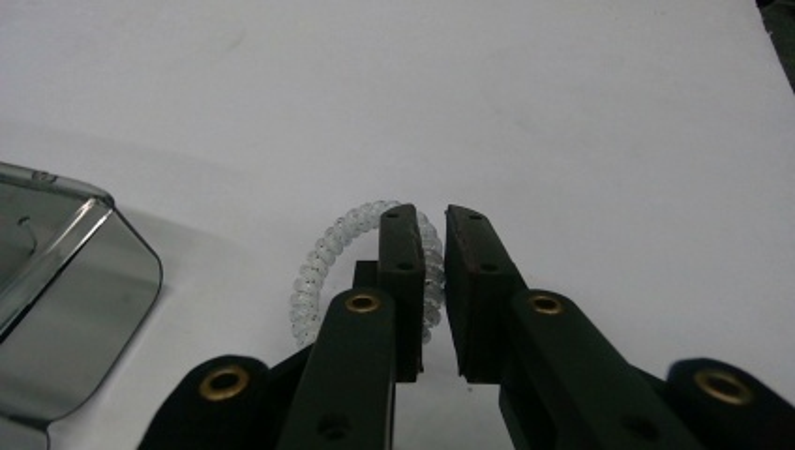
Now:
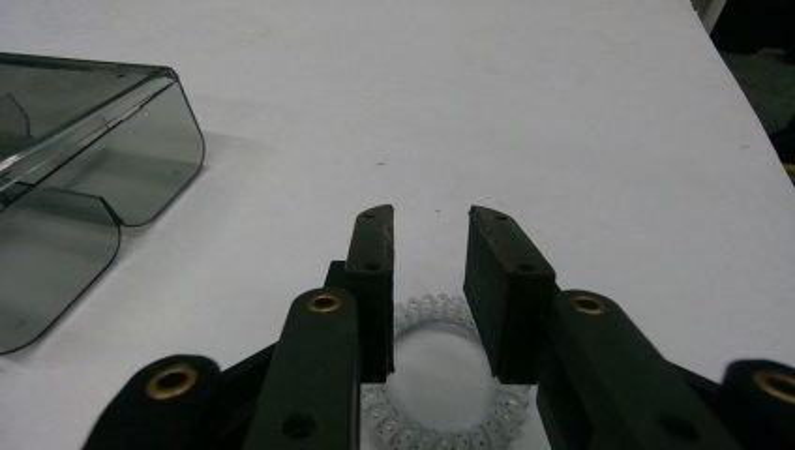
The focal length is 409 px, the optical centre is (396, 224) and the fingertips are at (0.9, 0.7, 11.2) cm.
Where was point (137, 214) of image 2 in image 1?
[75, 390]
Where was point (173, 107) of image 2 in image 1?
[115, 243]
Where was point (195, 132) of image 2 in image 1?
[149, 254]
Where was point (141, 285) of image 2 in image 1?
out of view
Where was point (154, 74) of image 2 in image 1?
[84, 207]
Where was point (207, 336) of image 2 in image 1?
out of view
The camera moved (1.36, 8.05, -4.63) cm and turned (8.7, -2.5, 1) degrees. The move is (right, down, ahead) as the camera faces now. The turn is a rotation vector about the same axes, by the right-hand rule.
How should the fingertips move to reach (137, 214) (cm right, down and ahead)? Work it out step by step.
Match in image 1: (75, 390)
Lens distortion: small
Corrected for the turn = (75, 390) rotated by (-8.7, 2.5, -1) degrees = (83, 466)
Disparity in y = 466 - 214 = 252 px
Pixels from centre = 466 - 224 = 242 px
Depth = (focal length * move down - pixels from centre * move ahead) / disparity = (409 * 8.05 - 242 * (-4.63)) / 252 = (3292.45 - (-1120.46)) / 252 = 4412.91 / 252 = 17.5 cm
Right of the camera = (x - centre x) * depth / focal length = (137 - 396) * 17.5 / 409 = -11.1 cm
Down from the camera = (y - centre y) * depth / focal length = (214 - 224) * 17.5 / 409 = -0.4 cm
Offset = (right, down, depth) - fingertips = (-11.1, -0.4, 17.5) - (0.9, 0.7, 11.2) = (-12.0, -1.1, 6.3) cm
Between the fingers? no
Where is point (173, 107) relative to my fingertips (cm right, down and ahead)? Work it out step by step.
Match in image 1: (115, 243)
Lens distortion: small
Corrected for the turn = (115, 243) rotated by (-8.7, 2.5, -1) degrees = (136, 309)
Disparity in y = 309 - 107 = 202 px
Pixels from centre = 309 - 224 = 85 px
Depth = (focal length * move down - pixels from centre * move ahead) / disparity = (409 * 8.05 - 85 * (-4.63)) / 202 = (3292.45 - (-393.55)) / 202 = 3686 / 202 = 18.2 cm
Right of the camera = (x - centre x) * depth / focal length = (173 - 396) * 18.2 / 409 = -9.9 cm
Down from the camera = (y - centre y) * depth / focal length = (107 - 224) * 18.2 / 409 = -5.2 cm
Offset = (right, down, depth) - fingertips = (-9.9, -5.2, 18.2) - (0.9, 0.7, 11.2) = (-10.8, -5.9, 7.0) cm
Between the fingers? no
